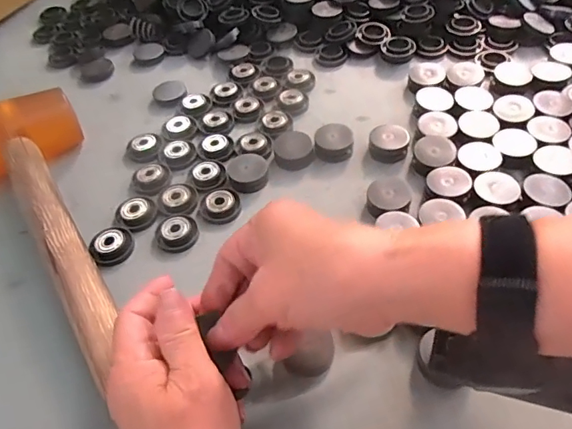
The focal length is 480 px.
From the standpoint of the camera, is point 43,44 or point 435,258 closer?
point 435,258

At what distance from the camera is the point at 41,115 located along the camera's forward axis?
0.412 m

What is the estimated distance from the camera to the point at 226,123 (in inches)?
17.41

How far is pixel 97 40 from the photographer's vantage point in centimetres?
54.3

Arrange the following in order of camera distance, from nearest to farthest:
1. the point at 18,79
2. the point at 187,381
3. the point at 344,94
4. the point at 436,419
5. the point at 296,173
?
the point at 187,381 → the point at 436,419 → the point at 296,173 → the point at 344,94 → the point at 18,79

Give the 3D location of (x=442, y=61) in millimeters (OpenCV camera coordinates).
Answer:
(158, -154, 487)

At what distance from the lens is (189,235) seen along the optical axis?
363mm

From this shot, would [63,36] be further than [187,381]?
Yes

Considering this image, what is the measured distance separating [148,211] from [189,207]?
0.107 feet

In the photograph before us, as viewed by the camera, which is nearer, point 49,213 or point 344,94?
point 49,213

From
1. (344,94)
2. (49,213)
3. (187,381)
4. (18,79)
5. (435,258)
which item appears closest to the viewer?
(435,258)

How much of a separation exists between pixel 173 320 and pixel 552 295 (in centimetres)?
17.3

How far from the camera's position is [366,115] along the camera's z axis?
17.30 inches

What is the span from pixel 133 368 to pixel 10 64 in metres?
0.478

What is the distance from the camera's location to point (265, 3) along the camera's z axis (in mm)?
533

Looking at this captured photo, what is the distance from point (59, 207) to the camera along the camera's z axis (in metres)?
0.350

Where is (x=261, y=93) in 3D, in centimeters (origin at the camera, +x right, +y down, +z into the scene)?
(-2.3, -11.8, 46.6)

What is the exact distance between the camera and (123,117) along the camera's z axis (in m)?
0.457

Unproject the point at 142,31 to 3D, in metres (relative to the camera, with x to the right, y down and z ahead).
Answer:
(-0.162, -0.207, 0.541)

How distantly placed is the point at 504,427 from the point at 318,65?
37.0cm

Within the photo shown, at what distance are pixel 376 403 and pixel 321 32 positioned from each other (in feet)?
1.273

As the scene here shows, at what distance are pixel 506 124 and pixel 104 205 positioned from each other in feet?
1.121

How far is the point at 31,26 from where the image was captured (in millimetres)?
600
